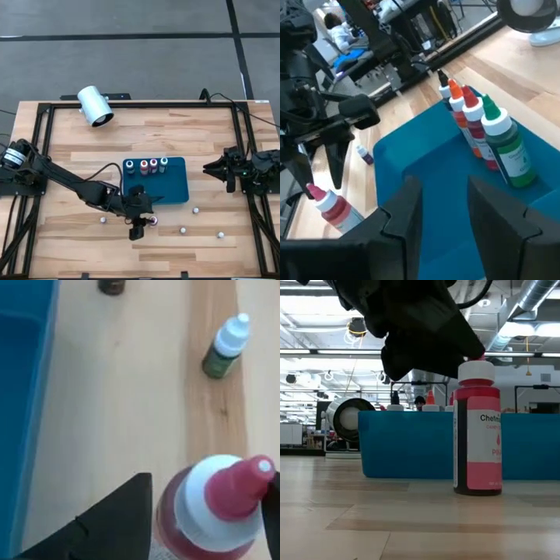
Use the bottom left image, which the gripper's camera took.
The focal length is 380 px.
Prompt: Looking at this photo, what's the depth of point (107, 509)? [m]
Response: About 0.080 m.

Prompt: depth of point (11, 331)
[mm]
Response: That's 243 mm.

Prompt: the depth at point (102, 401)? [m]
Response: I'd say 0.229 m.

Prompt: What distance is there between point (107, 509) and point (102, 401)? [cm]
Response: Close to 15.2 cm.

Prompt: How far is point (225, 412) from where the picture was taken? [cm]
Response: Looks like 23.7 cm.

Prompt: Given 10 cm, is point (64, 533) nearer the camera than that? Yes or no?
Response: yes

